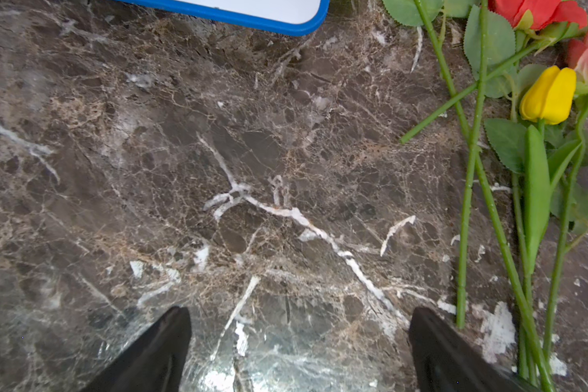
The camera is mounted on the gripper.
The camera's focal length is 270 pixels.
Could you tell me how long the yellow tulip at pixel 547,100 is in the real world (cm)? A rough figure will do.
4 centimetres
